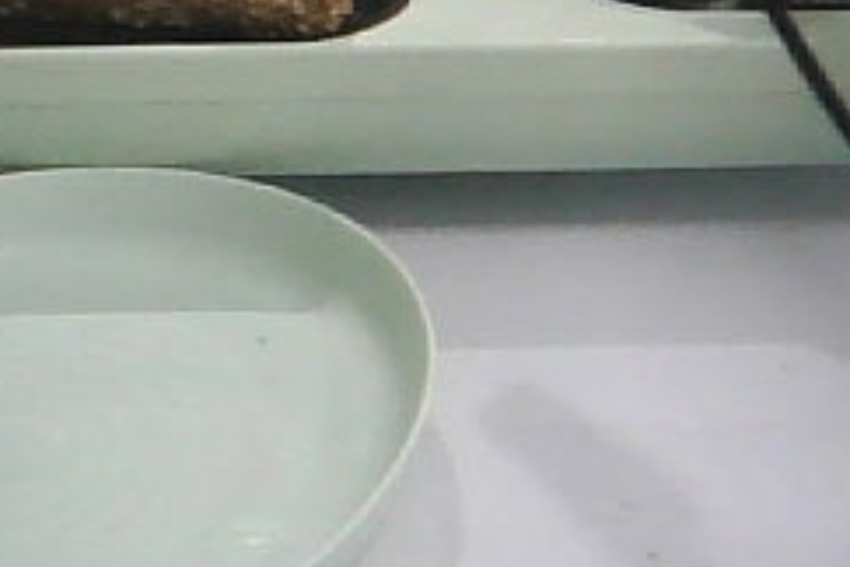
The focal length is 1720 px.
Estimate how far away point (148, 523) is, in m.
0.341
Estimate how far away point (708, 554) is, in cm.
34.5
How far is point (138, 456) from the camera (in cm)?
36.0
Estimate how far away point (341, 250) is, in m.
0.411
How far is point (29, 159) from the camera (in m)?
0.432
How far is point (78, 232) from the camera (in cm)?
43.5
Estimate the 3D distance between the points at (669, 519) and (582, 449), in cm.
2.9
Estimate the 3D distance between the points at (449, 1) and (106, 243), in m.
0.106
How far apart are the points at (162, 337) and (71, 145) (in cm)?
6.0
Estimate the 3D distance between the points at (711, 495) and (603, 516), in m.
0.024
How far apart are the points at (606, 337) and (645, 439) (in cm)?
4.3
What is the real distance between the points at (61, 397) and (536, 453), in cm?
10.6
